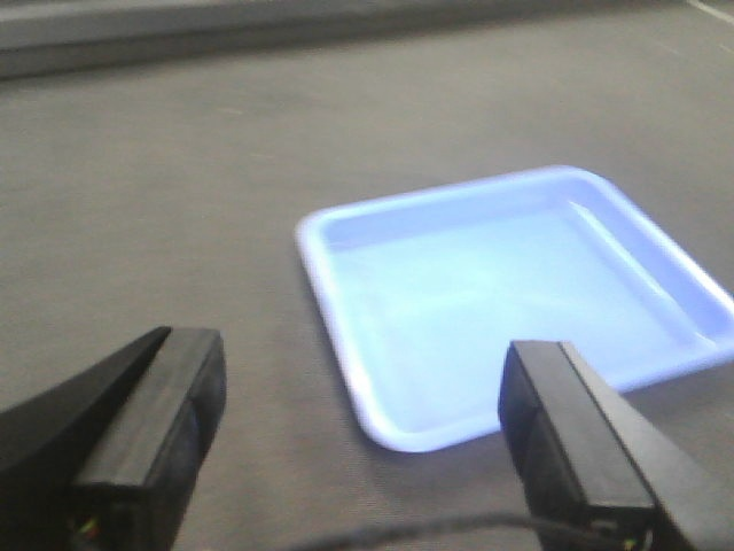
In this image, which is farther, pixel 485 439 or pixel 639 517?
pixel 485 439

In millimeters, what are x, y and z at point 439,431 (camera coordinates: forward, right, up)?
(380, 58, -121)

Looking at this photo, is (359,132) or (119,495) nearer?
(119,495)

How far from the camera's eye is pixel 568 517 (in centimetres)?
8.1

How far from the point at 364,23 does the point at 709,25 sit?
0.65 m

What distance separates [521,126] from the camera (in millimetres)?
753

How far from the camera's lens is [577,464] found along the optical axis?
8.5cm

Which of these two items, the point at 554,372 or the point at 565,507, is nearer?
the point at 565,507

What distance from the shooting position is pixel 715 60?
3.095 ft

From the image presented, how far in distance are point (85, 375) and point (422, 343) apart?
382mm

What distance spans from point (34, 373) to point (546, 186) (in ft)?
1.67

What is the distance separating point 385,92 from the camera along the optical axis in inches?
32.10

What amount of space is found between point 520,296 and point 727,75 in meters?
0.68

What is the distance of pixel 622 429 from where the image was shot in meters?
0.09

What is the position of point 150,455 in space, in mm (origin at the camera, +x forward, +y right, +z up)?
(87, -31, -31)

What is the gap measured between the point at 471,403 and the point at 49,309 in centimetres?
36.4

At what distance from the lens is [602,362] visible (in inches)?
17.90

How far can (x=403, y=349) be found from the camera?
45.8 cm

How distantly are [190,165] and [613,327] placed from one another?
475 mm

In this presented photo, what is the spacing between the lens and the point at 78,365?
0.45 m

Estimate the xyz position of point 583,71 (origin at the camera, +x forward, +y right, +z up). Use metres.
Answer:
(0.894, 0.359, 0.280)

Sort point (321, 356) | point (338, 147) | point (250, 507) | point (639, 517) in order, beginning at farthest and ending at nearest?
point (338, 147), point (321, 356), point (250, 507), point (639, 517)

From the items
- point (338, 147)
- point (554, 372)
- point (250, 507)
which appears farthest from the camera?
point (338, 147)
